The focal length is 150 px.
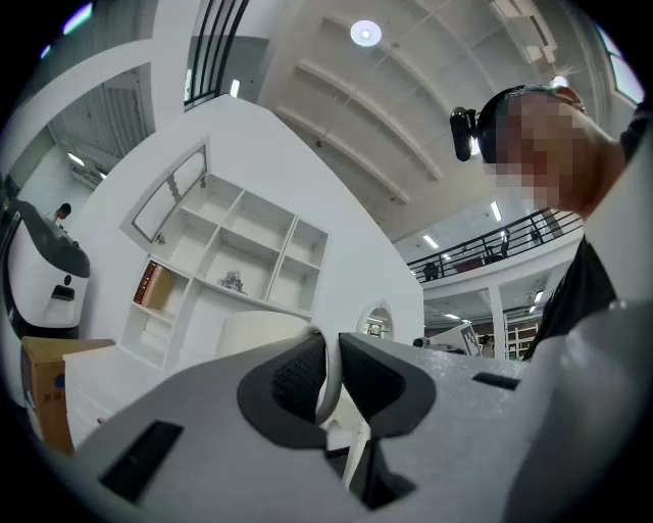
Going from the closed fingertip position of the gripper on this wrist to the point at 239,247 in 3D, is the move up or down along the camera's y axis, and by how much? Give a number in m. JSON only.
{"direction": "up", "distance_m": 0.140}

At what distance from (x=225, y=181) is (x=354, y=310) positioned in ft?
4.69

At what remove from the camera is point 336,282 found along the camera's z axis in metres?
1.35

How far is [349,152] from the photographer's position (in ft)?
12.61

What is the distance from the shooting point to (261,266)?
1047 millimetres

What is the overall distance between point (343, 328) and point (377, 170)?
4.74m

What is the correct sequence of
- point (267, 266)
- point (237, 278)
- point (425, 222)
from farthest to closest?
point (425, 222) → point (267, 266) → point (237, 278)

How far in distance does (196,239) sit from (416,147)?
5.09 meters

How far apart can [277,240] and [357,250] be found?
0.85 meters

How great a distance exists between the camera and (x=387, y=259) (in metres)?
1.86

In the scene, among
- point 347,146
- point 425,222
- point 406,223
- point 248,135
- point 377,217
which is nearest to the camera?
point 248,135

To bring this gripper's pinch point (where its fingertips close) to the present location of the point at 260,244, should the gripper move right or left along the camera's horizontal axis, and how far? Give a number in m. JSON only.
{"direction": "left", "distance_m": 0.412}

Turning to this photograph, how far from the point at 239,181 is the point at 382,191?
15.475ft

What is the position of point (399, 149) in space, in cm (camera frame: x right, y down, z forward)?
(200.3, -315.2, 359.7)

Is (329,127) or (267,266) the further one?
(329,127)

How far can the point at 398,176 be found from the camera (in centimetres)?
428.0

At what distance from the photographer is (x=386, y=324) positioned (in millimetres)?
1522

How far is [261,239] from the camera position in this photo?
110.2cm

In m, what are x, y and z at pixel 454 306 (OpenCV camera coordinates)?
(3.793, 1.406, 3.793)

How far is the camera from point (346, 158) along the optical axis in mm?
4011

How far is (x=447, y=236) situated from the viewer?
177.72 inches

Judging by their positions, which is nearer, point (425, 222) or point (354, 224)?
point (354, 224)

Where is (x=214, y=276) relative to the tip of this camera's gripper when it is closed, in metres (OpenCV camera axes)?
(-0.743, 0.049, 0.749)

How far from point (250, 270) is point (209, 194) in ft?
2.17

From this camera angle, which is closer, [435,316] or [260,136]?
[260,136]

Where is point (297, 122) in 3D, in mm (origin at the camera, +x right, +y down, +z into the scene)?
(-812, -3581, 3148)

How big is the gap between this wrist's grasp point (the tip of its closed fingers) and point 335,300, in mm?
1205
